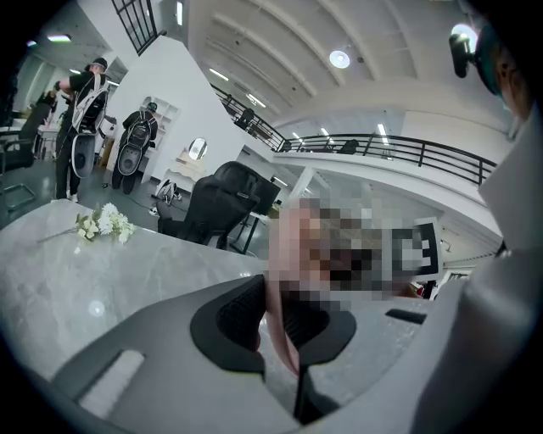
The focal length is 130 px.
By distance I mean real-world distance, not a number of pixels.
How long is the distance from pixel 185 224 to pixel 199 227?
0.094m

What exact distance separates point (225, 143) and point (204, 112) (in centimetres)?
94.0

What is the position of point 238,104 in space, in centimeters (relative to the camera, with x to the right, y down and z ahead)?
(-112.6, -402.1, 380.5)

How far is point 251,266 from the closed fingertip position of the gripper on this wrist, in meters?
0.562

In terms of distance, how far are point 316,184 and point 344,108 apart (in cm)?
281.0

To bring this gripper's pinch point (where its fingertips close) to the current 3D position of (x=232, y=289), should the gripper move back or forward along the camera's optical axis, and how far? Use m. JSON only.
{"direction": "back", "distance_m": 0.032}

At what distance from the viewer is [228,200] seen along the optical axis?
0.744 metres

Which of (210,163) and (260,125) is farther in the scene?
(260,125)

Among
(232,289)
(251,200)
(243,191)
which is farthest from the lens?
(251,200)

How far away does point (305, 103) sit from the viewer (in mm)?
4426

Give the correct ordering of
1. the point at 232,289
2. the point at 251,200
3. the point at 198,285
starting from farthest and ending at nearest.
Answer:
1. the point at 251,200
2. the point at 198,285
3. the point at 232,289

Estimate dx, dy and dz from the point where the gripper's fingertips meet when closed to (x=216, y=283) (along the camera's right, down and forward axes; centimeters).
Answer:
(-19.7, 19.9, 29.7)

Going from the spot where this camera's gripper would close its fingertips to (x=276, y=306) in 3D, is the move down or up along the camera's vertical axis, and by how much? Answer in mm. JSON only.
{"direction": "down", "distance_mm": 21}

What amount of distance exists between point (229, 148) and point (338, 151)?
118.69 inches

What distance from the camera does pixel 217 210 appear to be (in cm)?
74.6

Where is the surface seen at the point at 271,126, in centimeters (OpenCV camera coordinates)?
(11.1, -387.7, 506.2)

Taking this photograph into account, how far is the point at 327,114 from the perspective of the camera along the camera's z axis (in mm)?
3678

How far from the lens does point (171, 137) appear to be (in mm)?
2249

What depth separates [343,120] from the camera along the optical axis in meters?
3.656

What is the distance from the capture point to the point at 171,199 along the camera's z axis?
6.789 ft

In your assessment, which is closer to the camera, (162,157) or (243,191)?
(243,191)

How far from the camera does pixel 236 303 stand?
2.73 inches

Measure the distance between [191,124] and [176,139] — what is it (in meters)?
0.504

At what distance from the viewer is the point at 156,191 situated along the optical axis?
1.898 m

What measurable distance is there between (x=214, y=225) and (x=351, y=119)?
5.326 meters

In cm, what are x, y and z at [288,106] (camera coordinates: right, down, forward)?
(92.9, -513.2, 502.2)

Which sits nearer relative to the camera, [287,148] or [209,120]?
[209,120]
